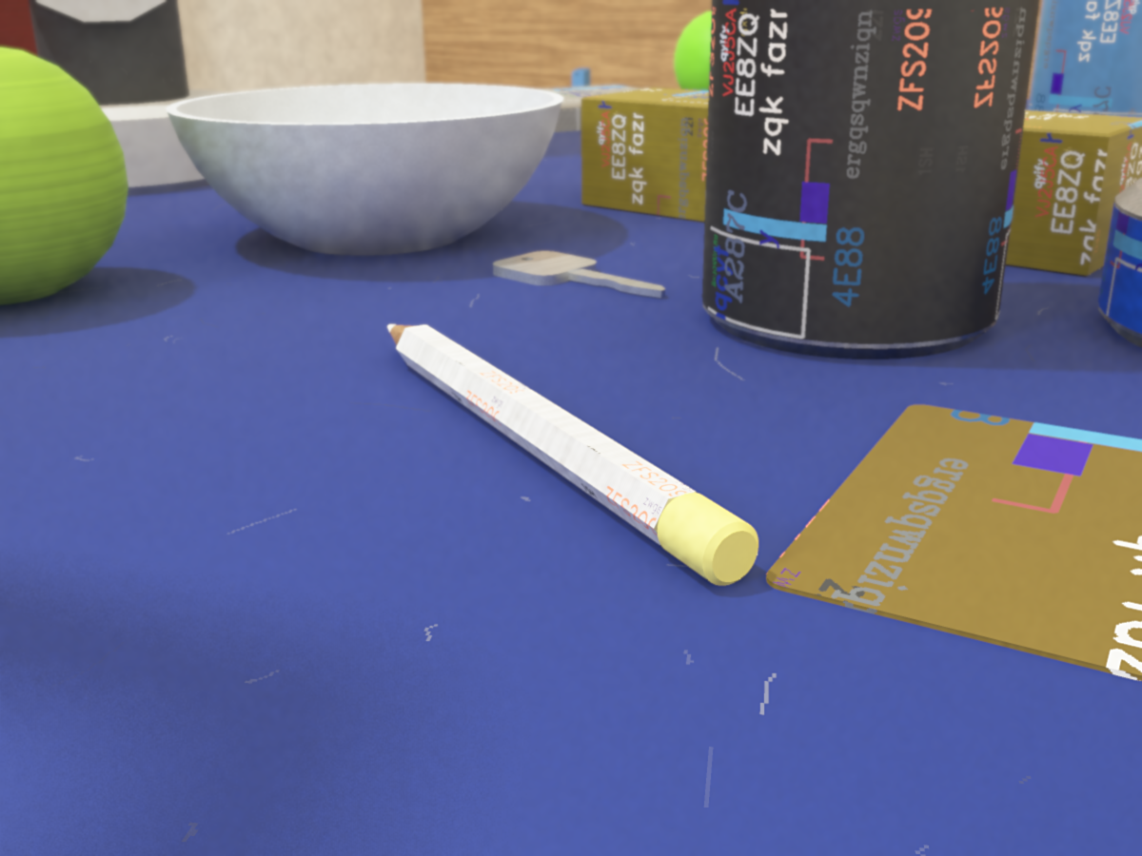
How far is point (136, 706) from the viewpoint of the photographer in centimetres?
14.3

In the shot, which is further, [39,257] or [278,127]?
[278,127]

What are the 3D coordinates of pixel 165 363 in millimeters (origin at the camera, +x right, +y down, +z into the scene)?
(-95, -15, 271)

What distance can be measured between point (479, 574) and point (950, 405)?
11.6 cm

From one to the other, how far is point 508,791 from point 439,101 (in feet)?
1.17

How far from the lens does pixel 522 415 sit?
21.4 cm

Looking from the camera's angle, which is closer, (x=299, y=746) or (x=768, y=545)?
(x=299, y=746)

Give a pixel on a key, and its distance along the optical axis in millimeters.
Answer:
(566,271), 338 millimeters

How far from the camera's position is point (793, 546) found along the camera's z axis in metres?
0.18

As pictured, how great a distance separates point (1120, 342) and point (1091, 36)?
0.25 m

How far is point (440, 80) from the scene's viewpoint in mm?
4885

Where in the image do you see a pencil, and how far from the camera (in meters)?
[588,458], 0.194 meters

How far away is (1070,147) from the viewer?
32.9 cm

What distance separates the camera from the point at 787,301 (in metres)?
0.27

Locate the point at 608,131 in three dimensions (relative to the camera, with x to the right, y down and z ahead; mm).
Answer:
(14, -111, 431)

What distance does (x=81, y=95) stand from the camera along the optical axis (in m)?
0.31

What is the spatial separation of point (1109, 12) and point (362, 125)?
0.32 meters

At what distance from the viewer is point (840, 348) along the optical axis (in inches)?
10.41

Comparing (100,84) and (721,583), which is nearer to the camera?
(721,583)
